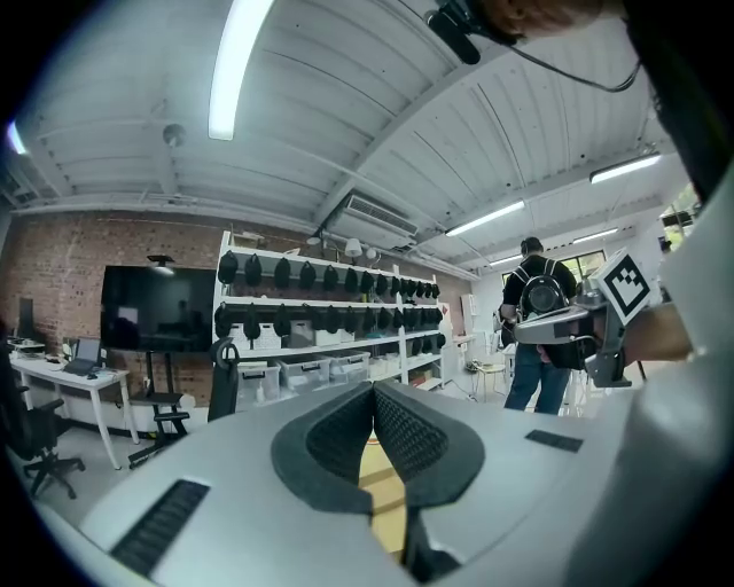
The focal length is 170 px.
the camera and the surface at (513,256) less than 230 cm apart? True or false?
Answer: False
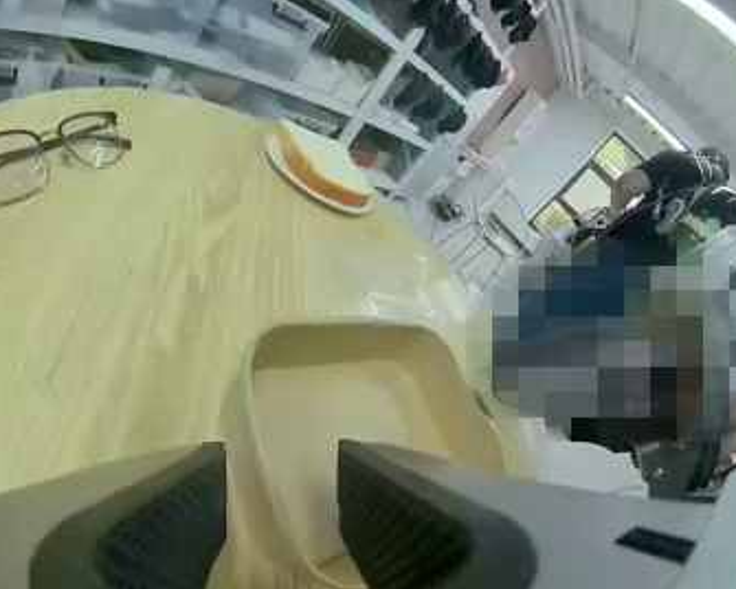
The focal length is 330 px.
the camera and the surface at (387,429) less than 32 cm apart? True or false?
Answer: True
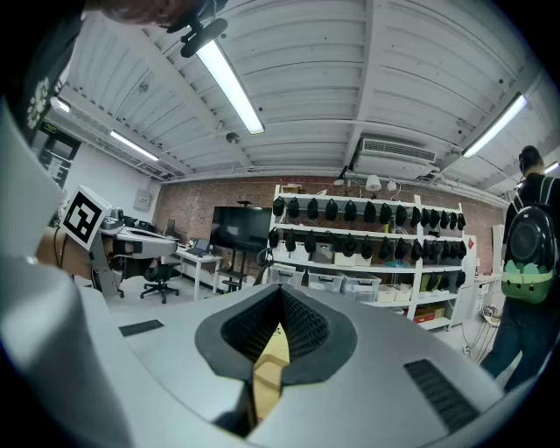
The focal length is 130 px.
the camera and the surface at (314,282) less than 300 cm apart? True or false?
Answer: True
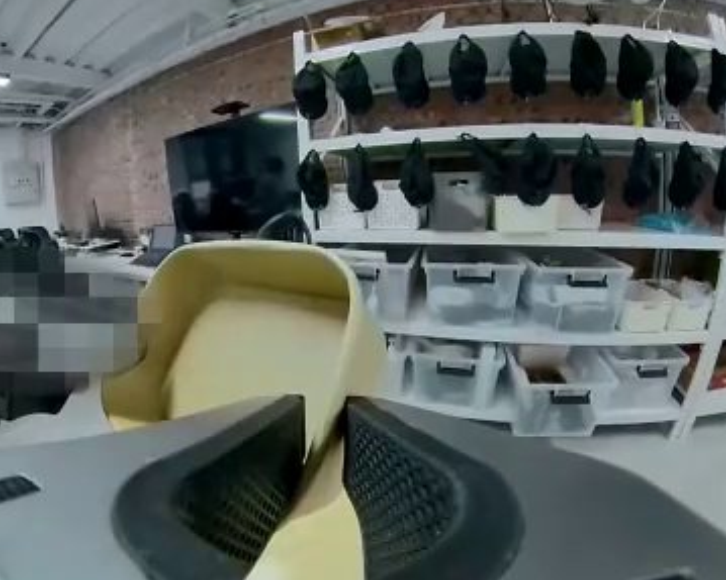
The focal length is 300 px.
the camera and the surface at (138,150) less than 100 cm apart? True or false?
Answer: False
